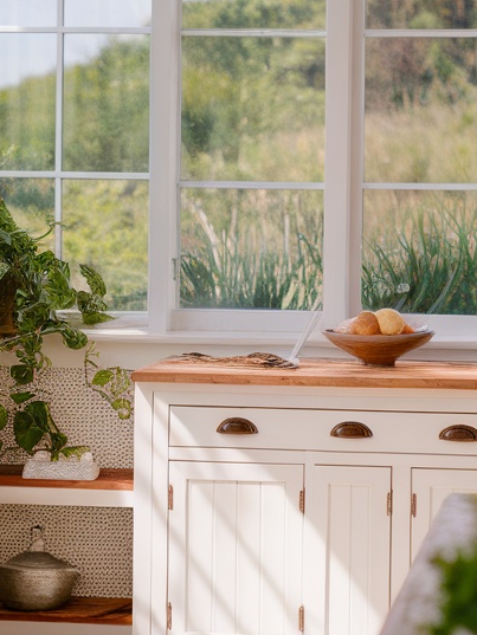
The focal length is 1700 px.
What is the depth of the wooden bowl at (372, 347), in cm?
518.0
